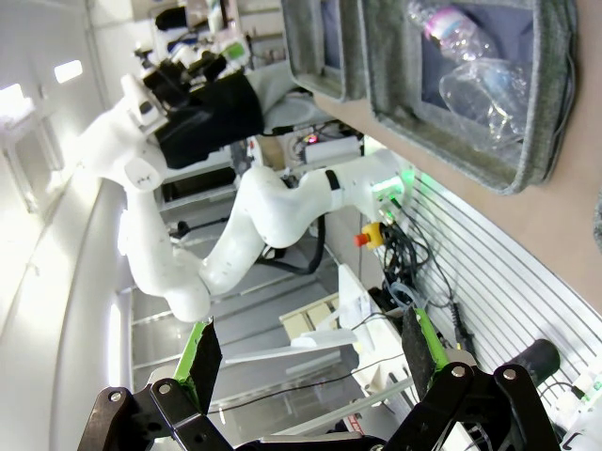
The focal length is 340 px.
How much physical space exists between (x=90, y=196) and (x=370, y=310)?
3.382 metres

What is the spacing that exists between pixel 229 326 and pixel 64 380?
6.166 feet

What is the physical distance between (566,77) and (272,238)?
634 millimetres

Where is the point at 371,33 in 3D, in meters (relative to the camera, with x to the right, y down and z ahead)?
(0.103, -0.283, 0.424)

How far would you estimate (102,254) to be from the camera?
3156 millimetres

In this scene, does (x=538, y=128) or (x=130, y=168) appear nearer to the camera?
(x=538, y=128)

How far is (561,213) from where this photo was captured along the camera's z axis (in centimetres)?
30.1

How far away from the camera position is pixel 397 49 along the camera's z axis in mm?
452

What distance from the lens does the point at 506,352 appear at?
621 millimetres

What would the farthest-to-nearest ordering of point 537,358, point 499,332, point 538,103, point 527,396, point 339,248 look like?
point 339,248
point 499,332
point 537,358
point 538,103
point 527,396

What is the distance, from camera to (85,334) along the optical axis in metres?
2.228

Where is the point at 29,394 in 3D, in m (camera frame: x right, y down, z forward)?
(-1.478, 0.885, 1.324)

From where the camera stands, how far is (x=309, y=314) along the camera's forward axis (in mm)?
3020

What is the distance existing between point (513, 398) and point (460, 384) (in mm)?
17

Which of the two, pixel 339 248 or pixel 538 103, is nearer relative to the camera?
pixel 538 103

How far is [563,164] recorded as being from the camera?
0.914ft

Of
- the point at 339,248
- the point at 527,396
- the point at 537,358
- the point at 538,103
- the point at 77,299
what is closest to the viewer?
the point at 527,396

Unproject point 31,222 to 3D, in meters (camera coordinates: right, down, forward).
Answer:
(-1.907, -0.082, 1.945)

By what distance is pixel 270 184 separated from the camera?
2.556ft

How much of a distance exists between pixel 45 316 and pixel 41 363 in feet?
1.155

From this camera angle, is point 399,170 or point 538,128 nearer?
point 538,128

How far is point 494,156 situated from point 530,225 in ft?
0.315

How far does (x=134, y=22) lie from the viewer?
4.326m
